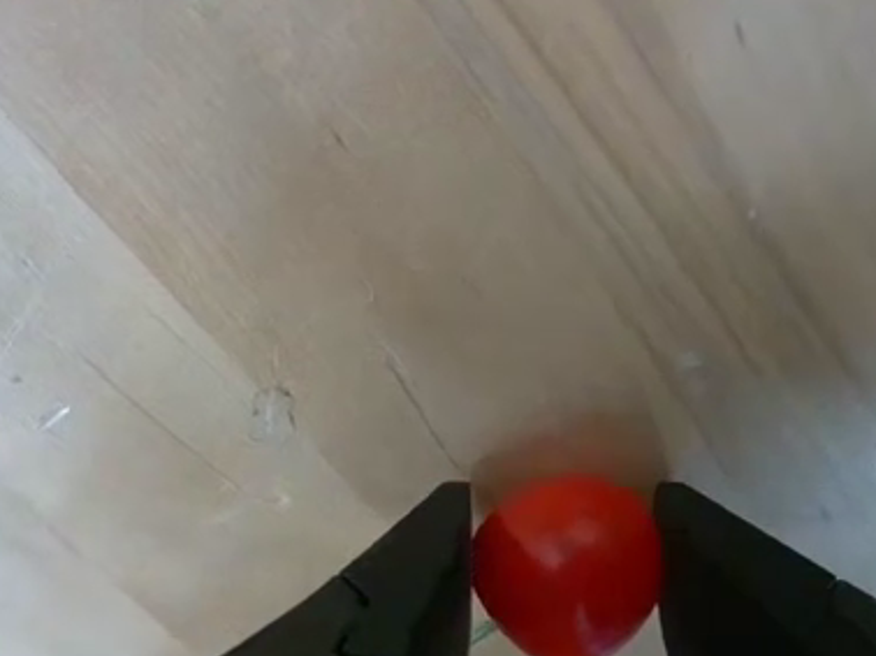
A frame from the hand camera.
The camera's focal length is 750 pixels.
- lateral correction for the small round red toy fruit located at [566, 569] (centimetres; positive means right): -0.3
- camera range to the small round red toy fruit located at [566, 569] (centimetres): 9.2
